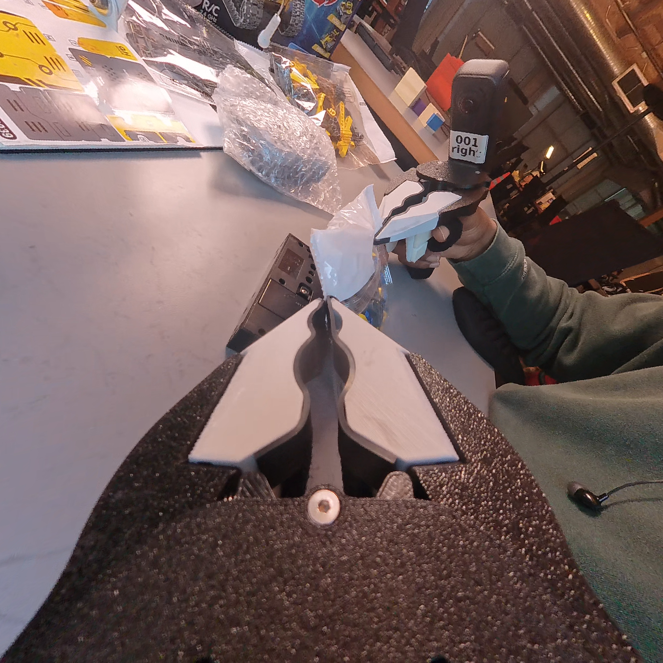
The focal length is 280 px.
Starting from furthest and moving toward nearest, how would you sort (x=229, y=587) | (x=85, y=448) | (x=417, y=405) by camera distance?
(x=85, y=448), (x=417, y=405), (x=229, y=587)

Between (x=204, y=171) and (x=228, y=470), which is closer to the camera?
(x=228, y=470)

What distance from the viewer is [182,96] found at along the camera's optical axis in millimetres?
252

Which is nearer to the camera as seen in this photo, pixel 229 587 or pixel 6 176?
pixel 229 587

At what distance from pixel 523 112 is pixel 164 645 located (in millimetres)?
6249

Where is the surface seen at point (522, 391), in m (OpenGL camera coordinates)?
(0.220, -0.069, -0.320)

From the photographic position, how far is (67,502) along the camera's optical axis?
0.102 m

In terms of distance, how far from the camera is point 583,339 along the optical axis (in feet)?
1.217

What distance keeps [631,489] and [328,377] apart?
0.231 metres

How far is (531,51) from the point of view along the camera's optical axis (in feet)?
15.064

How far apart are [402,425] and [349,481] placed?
12.5 centimetres

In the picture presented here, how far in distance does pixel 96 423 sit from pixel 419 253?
0.926 feet

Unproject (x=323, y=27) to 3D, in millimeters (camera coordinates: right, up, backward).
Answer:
(-14, 487, -445)

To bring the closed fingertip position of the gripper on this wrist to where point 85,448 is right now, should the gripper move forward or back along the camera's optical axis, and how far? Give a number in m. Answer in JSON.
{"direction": "back", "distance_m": 0.041}

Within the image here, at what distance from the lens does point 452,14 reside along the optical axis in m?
4.224

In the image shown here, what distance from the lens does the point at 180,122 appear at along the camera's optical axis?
232 mm

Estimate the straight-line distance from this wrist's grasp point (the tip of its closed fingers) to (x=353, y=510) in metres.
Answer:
0.112

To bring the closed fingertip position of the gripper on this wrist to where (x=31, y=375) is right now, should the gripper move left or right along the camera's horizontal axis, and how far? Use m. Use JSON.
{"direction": "left", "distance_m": 0.121}

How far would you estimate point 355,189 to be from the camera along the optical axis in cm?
40.6

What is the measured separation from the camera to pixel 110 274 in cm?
14.9

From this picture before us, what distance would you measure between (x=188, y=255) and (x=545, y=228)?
1640 mm

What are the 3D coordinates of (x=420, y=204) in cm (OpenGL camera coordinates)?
(8.2, 11.8, -25.9)

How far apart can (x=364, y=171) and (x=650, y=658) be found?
55.3 centimetres

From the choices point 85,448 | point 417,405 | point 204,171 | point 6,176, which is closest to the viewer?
point 417,405

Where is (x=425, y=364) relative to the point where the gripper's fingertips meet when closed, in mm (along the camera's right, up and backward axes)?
(31, -25, 59)

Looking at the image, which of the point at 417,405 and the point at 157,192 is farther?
the point at 157,192

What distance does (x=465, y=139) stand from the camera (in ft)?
0.926
